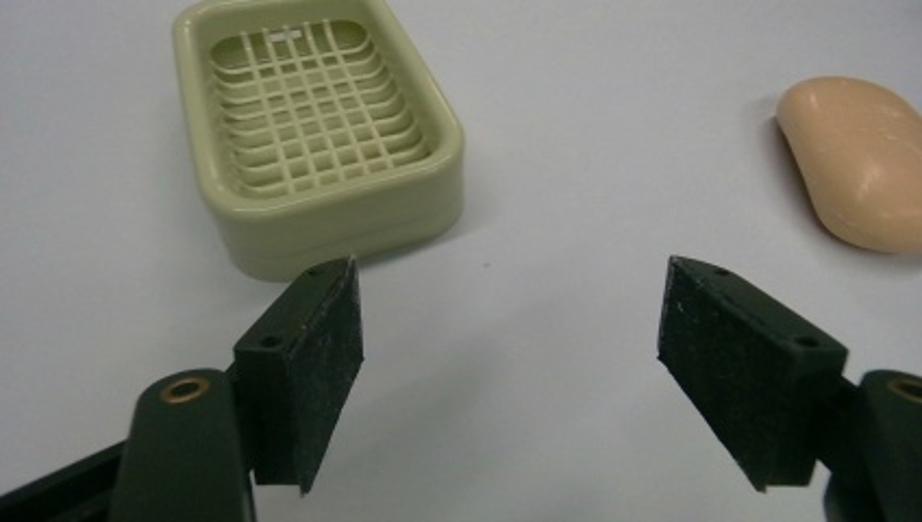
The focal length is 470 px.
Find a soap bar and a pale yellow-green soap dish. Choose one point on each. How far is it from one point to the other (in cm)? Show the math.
Soap bar: pixel (849, 125), depth ≈ 18.7 cm
Pale yellow-green soap dish: pixel (327, 135), depth ≈ 17.1 cm
Offset across the image ≈ 20.3 cm
Depth offset = 18.7 - 17.1 = 1.6 cm
Distance = √(offset across the image² + depth offset²) = √(20.3² + 1.6²) = 20.4 cm
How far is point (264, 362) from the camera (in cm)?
6.6
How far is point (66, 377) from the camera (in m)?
0.135
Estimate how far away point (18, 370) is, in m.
0.135
